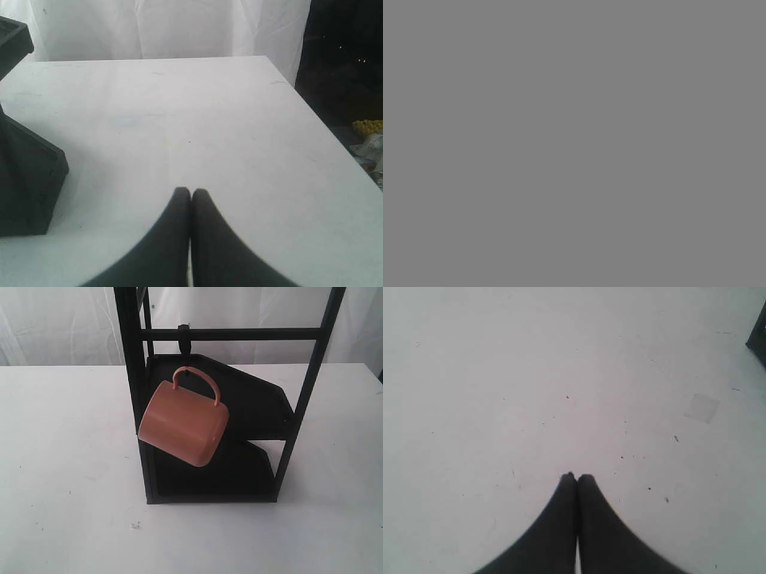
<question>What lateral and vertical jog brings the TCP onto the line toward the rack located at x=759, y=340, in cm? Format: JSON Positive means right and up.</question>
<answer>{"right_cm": 24.8, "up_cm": 2.8}</answer>
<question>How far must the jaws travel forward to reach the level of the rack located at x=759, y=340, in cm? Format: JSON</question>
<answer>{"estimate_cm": 30.9}</answer>
